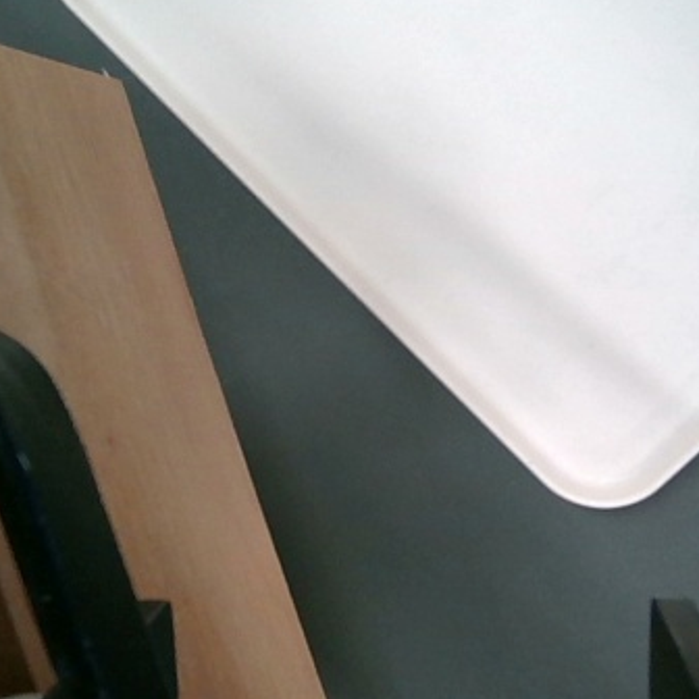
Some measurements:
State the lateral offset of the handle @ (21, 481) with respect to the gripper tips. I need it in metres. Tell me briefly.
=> Best guess: 0.047 m to the left.
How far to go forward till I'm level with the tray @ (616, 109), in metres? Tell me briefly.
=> 0.192 m along the approach axis.
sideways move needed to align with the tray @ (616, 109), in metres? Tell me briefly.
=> Looks like 0.074 m to the right.
